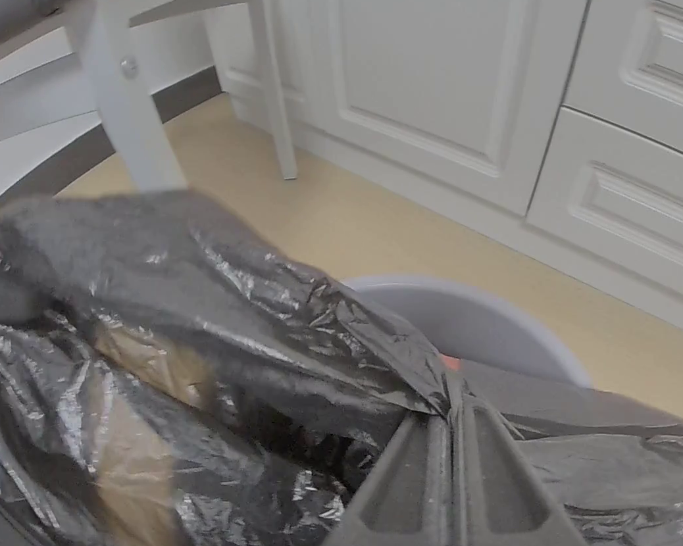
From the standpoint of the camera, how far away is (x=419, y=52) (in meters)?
0.367

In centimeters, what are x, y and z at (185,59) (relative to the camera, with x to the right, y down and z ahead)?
(-49.5, -59.0, 88.3)

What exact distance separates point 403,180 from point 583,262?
32.8cm

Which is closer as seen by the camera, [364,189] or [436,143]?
[436,143]

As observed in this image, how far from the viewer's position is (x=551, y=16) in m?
0.226

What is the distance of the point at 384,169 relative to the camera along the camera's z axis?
23.16 inches

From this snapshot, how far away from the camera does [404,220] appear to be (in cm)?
57.4

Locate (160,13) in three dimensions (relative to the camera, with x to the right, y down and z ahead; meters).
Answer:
(-0.301, -0.365, 0.419)

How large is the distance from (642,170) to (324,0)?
1.587ft

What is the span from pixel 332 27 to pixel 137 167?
0.374 meters

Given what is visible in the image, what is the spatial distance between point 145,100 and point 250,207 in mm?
454

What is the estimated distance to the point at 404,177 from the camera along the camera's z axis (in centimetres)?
56.3

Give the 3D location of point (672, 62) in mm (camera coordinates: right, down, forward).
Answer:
(281, -183, 168)

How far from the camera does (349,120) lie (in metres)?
0.548

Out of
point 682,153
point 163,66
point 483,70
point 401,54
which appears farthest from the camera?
point 163,66

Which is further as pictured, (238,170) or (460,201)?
(238,170)

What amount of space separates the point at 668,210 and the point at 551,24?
247 mm

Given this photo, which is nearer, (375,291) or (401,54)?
(375,291)

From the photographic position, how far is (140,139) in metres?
0.211

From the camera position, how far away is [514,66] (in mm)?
291

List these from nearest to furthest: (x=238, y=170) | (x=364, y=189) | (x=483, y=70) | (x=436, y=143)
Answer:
(x=483, y=70), (x=436, y=143), (x=364, y=189), (x=238, y=170)

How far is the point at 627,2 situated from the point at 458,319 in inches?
12.35

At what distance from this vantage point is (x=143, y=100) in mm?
202
